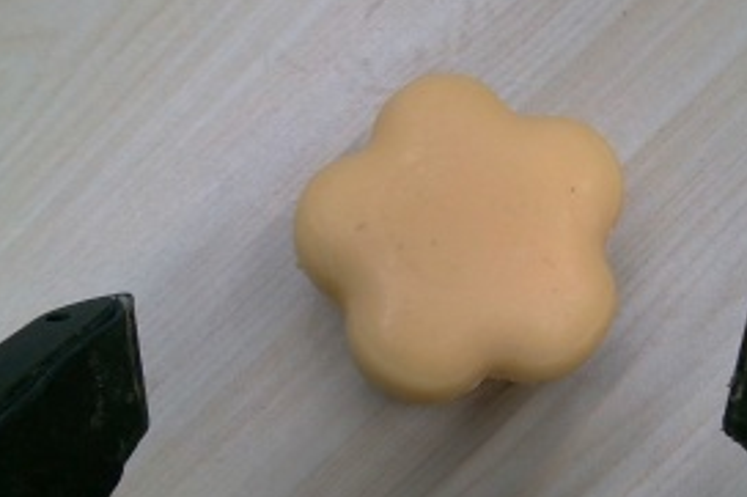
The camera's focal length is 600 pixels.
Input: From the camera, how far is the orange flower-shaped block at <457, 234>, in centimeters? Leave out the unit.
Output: 10.8
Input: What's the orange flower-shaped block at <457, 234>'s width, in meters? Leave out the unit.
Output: 0.058
